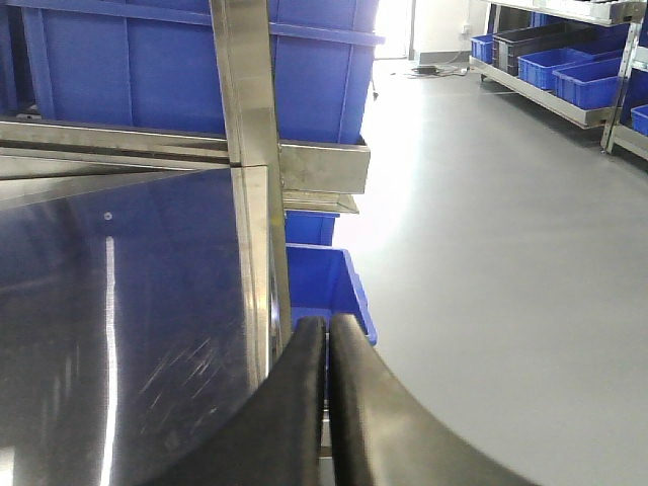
- I need the actual distance from the point at x=581, y=171 to the point at x=327, y=144, not the on-screen one.
- 2.40 metres.
- I need the actual distance from the point at x=566, y=151 to the point at x=634, y=83, not the on-screen one.
- 0.48 metres.
- I need the actual distance from the point at x=505, y=381 to the point at x=405, y=246, not the on-screen one.
- 0.75 metres.
- Which is at less depth: the point at x=405, y=246 or the point at x=566, y=151?
- The point at x=405, y=246.
- Do you think the point at x=581, y=171 or the point at x=327, y=144 is closer to the camera?
- The point at x=327, y=144.
